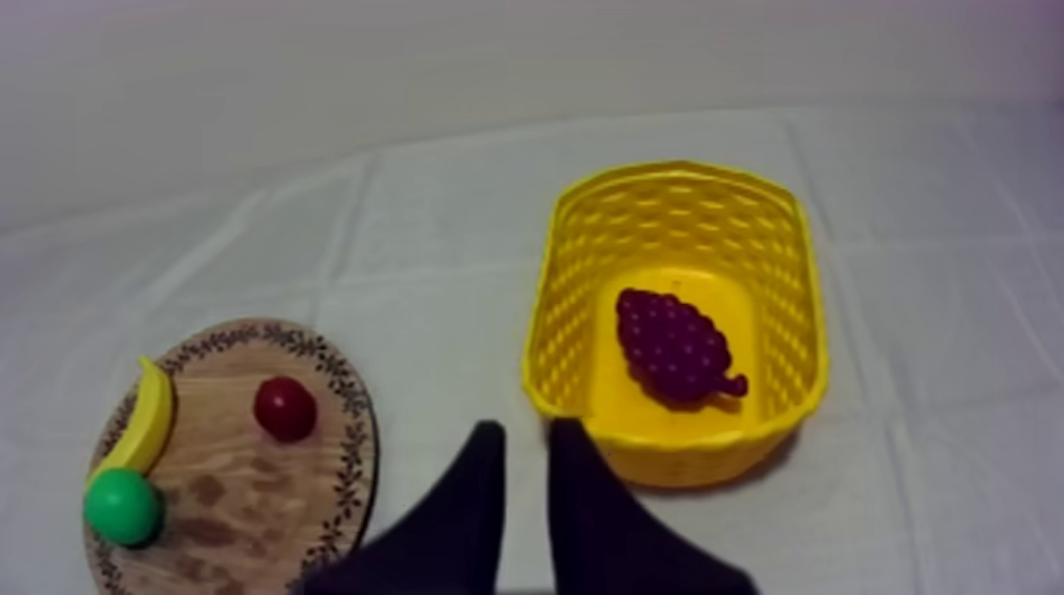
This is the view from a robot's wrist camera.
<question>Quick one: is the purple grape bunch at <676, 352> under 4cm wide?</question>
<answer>no</answer>
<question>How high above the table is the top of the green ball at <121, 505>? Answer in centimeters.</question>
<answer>5.8cm</answer>
